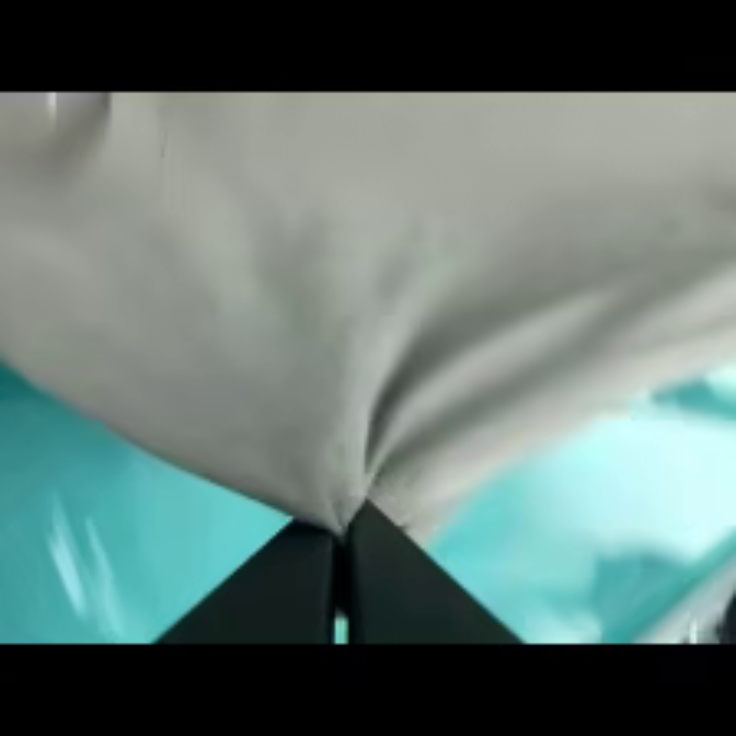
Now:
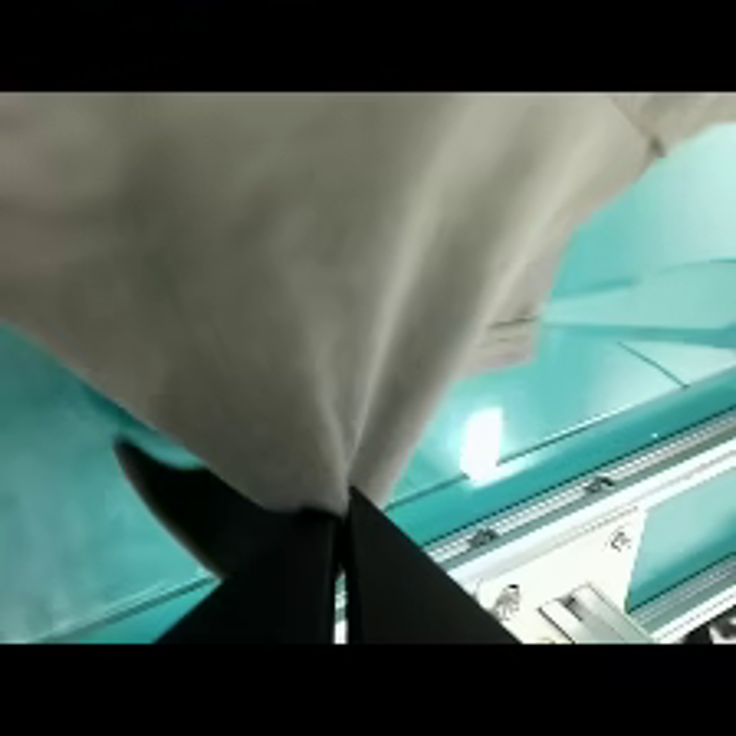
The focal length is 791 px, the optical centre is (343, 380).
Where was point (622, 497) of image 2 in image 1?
out of view
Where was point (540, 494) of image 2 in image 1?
out of view
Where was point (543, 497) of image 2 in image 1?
out of view
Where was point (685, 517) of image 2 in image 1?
out of view
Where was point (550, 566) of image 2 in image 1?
out of view
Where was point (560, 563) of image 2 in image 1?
out of view
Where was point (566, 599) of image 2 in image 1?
out of view
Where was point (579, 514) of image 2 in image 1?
out of view
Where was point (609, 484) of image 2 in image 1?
out of view
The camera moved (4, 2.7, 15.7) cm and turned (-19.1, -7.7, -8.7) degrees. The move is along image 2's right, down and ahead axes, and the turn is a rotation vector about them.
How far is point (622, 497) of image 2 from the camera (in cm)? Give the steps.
Match in image 1: out of view, so can't triangulate
Estimated depth ≈ 37.9 cm
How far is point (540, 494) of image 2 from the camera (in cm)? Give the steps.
Match in image 1: out of view, so can't triangulate
Estimated depth ≈ 36.5 cm
